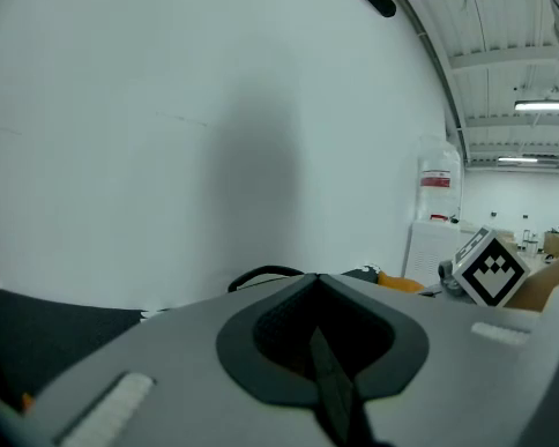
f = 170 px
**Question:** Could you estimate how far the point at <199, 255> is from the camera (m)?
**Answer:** about 0.339 m

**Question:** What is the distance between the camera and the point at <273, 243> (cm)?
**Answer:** about 41.6 cm

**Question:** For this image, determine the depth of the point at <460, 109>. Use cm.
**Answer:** about 134.8 cm

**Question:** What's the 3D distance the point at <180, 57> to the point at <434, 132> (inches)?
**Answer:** about 71.6 in

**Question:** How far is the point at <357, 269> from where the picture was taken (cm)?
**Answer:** about 58.7 cm

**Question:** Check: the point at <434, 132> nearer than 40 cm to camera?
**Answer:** no

